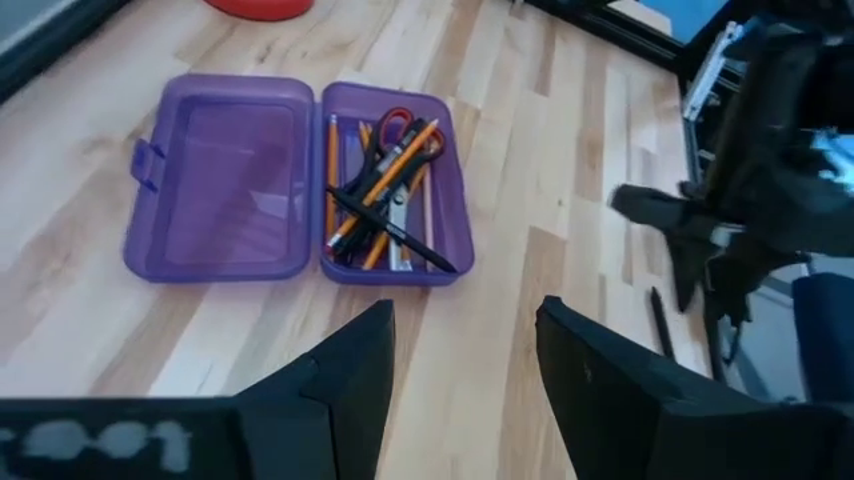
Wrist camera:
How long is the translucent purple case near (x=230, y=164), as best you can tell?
I'd say 28.9 centimeters.
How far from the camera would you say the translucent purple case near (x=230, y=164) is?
Looks like 40.2 centimeters.
